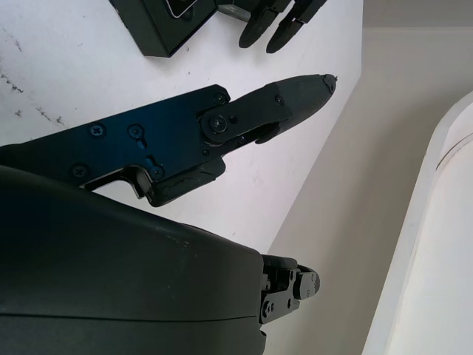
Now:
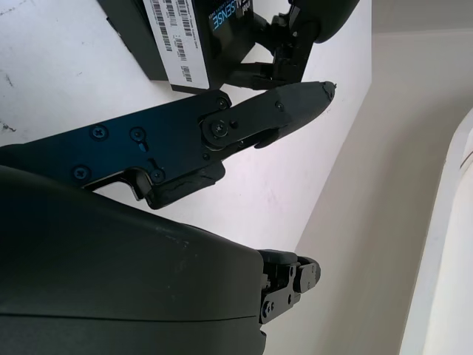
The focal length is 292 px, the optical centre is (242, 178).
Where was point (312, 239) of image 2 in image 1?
[297, 224]
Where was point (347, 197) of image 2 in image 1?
[332, 186]
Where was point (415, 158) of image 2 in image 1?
[399, 151]
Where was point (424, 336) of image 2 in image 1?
[394, 313]
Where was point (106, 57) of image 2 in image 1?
[104, 31]
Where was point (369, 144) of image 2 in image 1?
[356, 136]
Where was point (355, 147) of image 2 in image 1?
[342, 138]
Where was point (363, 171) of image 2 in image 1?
[349, 162]
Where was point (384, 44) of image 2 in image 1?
[376, 38]
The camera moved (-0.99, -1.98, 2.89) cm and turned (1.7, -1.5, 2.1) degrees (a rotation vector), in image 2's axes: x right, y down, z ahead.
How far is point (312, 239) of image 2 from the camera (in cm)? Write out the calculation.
Same point in image 1: (297, 224)
Lens distortion: small
With the camera's turn undone = (297, 224) rotated by (-1.7, 1.5, -2.1) degrees = (307, 231)
Disparity in y = 231 - 239 = -8 px, too small to triangulate
Estimated depth ≈ 94.9 cm
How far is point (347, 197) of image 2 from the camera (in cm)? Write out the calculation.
Same point in image 1: (332, 186)
Lens distortion: small
With the camera's turn undone = (332, 186) rotated by (-1.7, 1.5, -2.1) degrees = (341, 191)
Disparity in x = 341 - 347 = -6 px, too small to triangulate
Estimated depth ≈ 98.8 cm
